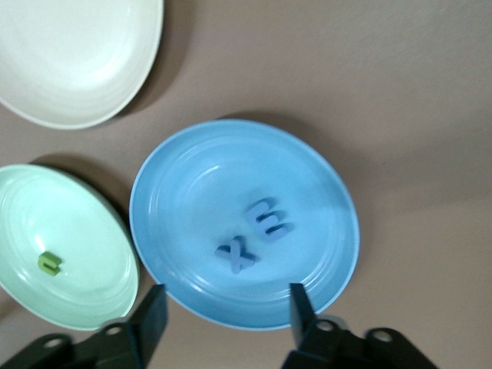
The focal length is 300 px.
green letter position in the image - (49, 264)
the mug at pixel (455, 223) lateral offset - mug not found
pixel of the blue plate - (322, 200)
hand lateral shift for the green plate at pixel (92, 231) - left: 15.6 cm
